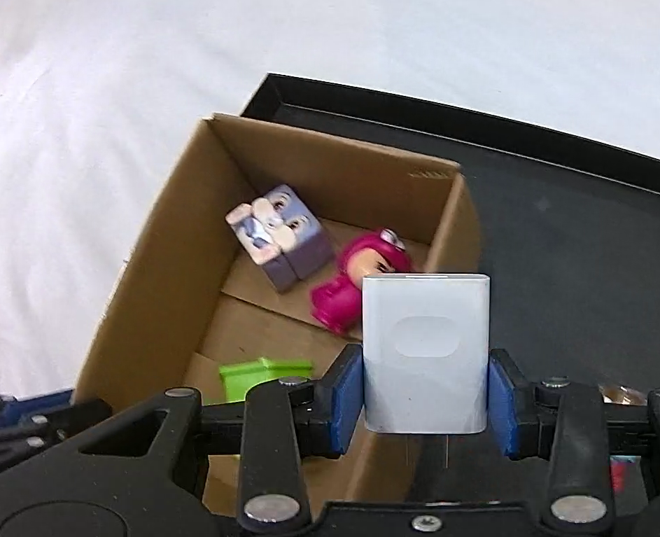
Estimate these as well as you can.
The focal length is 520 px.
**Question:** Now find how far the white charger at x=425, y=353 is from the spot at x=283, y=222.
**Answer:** Roughly 185 mm.

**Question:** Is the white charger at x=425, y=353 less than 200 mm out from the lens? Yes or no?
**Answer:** yes

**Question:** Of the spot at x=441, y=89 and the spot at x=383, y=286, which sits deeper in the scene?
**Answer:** The spot at x=441, y=89, I'd say.

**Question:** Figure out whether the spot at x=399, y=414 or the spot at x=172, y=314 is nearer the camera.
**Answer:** Closer: the spot at x=399, y=414

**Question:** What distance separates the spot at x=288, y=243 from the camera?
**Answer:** I'd estimate 292 mm.

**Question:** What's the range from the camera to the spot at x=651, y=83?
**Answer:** Maybe 329 mm.

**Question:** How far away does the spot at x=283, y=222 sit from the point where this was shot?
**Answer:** I'd estimate 299 mm.

